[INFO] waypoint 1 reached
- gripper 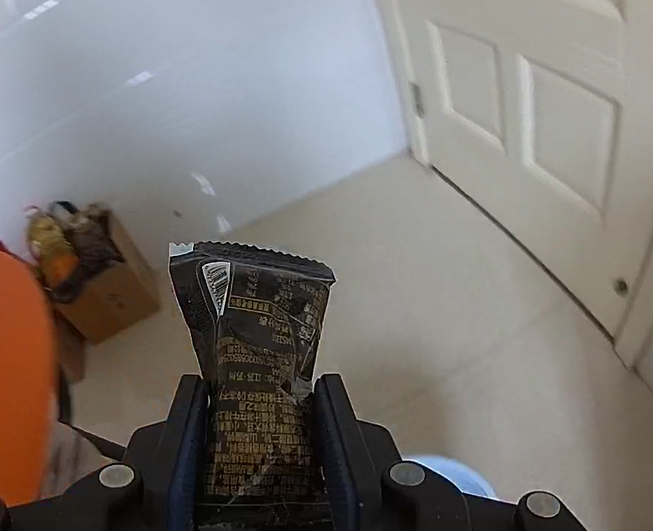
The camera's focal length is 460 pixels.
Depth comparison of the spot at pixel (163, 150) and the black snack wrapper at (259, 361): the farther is the spot at pixel (163, 150).
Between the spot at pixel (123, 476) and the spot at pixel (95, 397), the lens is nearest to the spot at pixel (123, 476).
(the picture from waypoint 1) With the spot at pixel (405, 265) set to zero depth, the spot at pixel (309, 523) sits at -1103 millimetres.
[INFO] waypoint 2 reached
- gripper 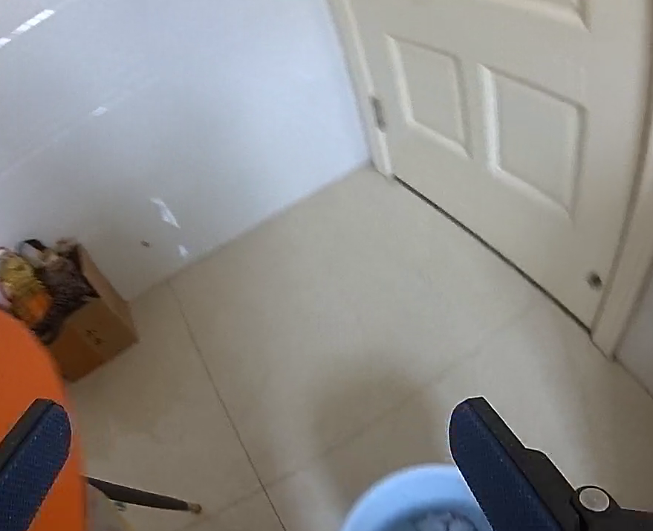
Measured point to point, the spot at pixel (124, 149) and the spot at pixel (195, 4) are 427 millimetres apart.
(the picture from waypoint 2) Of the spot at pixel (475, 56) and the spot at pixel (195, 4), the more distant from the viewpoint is the spot at pixel (195, 4).
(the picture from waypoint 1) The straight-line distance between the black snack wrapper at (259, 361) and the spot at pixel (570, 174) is 916 millimetres.
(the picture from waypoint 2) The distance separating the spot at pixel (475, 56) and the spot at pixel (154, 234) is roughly 994 millimetres.
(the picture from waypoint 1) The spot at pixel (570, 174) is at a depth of 835 millimetres.
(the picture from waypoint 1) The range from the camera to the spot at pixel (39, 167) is 1038 millimetres.
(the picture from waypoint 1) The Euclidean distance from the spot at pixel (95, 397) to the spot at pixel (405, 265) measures 914 millimetres.
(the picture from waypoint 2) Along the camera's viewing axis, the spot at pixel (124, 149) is 1097 millimetres out.
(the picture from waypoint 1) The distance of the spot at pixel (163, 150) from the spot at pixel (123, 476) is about 1238 millimetres.
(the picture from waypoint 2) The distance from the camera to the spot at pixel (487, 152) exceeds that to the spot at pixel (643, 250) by 301 millimetres.
